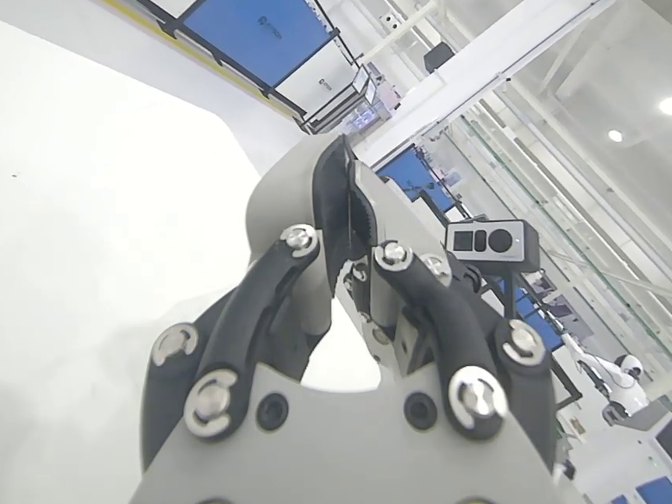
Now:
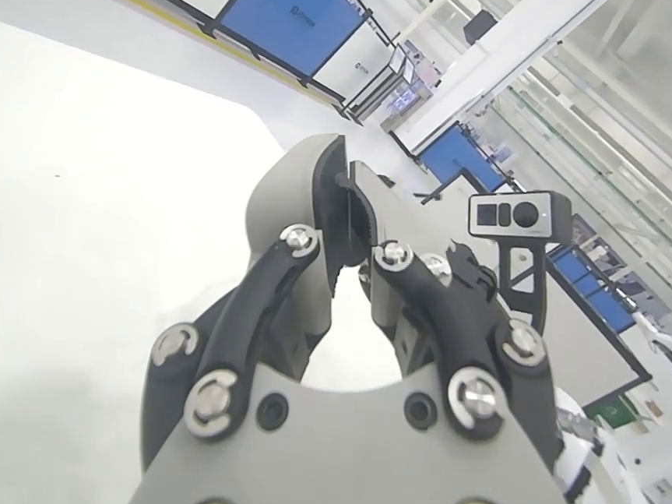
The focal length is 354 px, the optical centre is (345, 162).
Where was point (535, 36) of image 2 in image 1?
[487, 71]
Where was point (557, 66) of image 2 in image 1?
[505, 100]
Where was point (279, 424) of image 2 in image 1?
on the gripper
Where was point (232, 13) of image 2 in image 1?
[196, 15]
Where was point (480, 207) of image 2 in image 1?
[457, 233]
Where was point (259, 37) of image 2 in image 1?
[223, 42]
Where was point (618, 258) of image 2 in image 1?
[550, 282]
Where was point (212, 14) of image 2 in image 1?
[175, 14]
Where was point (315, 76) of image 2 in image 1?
[278, 88]
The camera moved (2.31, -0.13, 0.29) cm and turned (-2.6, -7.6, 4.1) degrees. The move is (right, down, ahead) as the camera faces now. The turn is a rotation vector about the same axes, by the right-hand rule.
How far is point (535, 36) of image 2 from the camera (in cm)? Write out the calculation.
Same point in image 1: (487, 71)
Lens distortion: small
Without the rotation = (487, 71) rotated by (2.6, 7.6, -4.1) degrees = (539, 35)
Shift in x = 539 − 535 = 4 px, too small to triangulate
Estimated depth ≈ 266.4 cm
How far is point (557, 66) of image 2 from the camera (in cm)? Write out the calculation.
Same point in image 1: (505, 100)
Lens distortion: small
Without the rotation = (505, 100) rotated by (2.6, 7.6, -4.1) degrees = (562, 64)
Shift in x = 562 − 557 = 5 px, too small to triangulate
Estimated depth ≈ 446.8 cm
